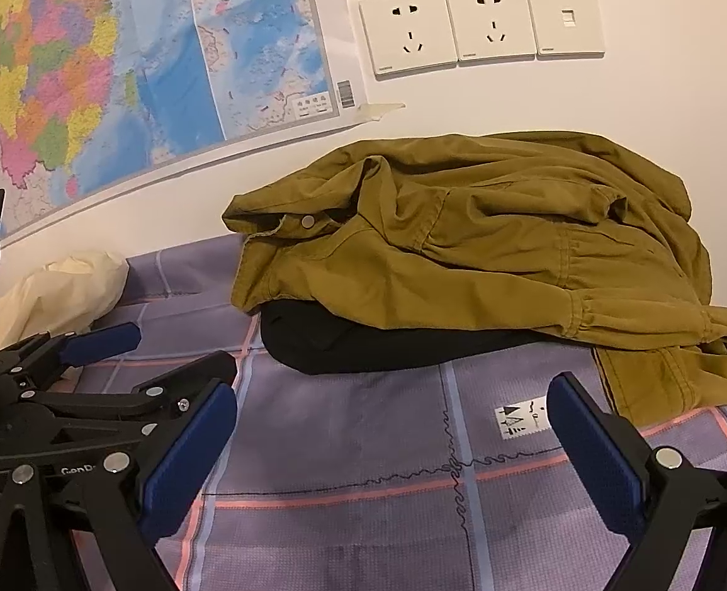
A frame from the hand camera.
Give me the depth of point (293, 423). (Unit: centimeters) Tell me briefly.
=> Maybe 28.5 cm.
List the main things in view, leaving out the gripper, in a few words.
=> Olive garment, black item, checked cloth, map, wall sockets, cream fabric
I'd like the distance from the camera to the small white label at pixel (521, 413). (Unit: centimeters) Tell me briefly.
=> 24.7 cm, roughly.
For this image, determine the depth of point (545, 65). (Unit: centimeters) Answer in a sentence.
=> Point (545, 65) sits about 34.5 cm away.
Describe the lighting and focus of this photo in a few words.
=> Bright indoor light, mostly sharp
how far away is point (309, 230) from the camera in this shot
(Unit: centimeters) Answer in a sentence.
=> I'd say 36.9 cm.
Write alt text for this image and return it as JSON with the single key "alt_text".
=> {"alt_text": "An olive-coloured garment lies over a black item on a purple checked cloth against a white wall, with gripper fingers in the foreground."}
